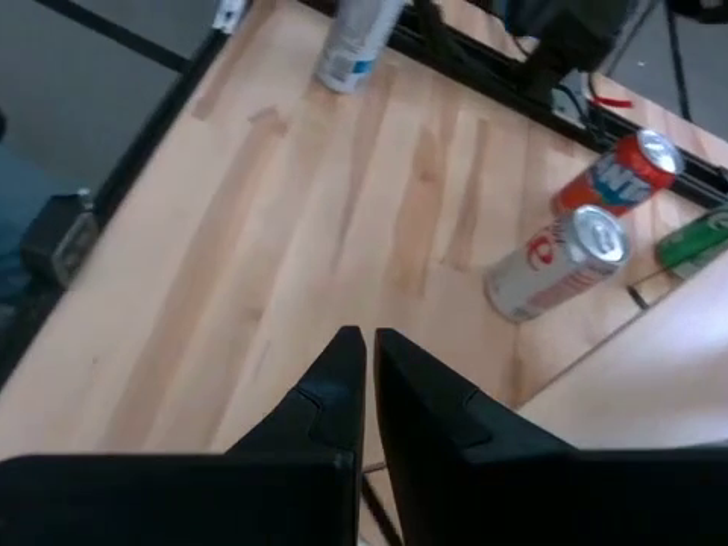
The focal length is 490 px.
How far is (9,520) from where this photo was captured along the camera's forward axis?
0.036m

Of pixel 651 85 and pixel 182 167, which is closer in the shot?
pixel 182 167

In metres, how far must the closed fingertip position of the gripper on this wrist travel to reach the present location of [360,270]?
0.342

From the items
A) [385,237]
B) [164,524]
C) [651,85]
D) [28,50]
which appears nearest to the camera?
[164,524]

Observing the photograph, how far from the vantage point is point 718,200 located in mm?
706

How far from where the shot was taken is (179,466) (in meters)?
0.035

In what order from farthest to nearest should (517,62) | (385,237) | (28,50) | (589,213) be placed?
(28,50) → (517,62) → (385,237) → (589,213)

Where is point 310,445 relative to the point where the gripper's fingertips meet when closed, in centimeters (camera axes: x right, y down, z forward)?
(-1.0, 0.4, -5.0)

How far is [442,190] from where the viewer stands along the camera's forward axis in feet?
1.764

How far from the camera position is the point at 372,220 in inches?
18.99

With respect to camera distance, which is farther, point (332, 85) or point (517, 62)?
point (517, 62)

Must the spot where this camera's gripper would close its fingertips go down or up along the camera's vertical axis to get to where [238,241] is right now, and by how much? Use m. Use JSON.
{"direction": "up", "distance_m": 0.044}

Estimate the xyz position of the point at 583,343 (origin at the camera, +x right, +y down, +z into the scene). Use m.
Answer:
(0.222, 0.072, 0.516)

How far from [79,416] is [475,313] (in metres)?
0.342

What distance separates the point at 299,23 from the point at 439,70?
0.184 metres

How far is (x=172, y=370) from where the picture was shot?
349 mm

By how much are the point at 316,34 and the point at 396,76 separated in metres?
0.108

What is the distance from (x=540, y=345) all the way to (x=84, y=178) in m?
1.222

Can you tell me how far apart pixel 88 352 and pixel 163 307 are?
60 mm

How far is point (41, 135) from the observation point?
1252 mm

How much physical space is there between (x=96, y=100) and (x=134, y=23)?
14.55 inches

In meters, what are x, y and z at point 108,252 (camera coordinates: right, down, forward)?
(-0.197, -0.016, 0.368)

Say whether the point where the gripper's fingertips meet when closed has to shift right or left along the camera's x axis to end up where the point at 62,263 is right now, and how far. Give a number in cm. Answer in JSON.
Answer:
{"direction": "left", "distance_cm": 20.4}

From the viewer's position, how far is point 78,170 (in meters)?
1.250

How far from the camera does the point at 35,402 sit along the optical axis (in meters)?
0.307

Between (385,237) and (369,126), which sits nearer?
(385,237)

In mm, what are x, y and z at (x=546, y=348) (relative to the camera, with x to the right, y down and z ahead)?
(178, 73, 495)
